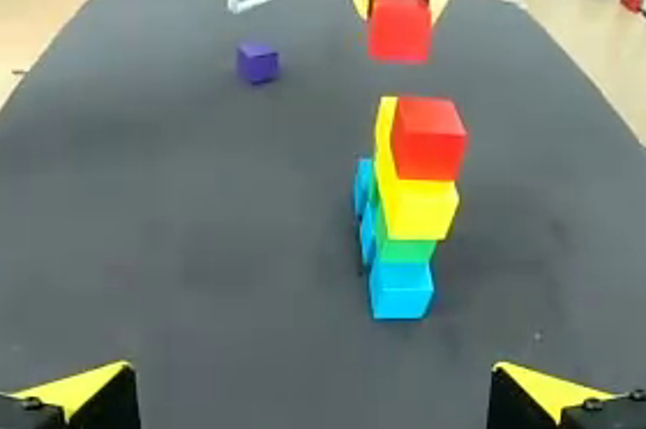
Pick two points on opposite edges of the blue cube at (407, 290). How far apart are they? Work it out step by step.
Actual span ~ 3.5 cm
Endpoints: (370, 290), (432, 290)
Span in the image = 432 - 370 = 62 px
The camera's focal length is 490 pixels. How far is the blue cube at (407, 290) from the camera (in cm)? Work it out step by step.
Depth = focal length * actual span / span in the image = 490 * 3.5 / 62 = 27.7 cm
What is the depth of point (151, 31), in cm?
52.7
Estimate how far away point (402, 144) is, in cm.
23.1
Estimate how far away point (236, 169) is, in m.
0.37
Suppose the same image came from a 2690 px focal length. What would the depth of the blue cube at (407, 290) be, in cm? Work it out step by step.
Depth = focal length * actual span / span in the image = 2690 * 3.5 / 62 = 151.9 cm
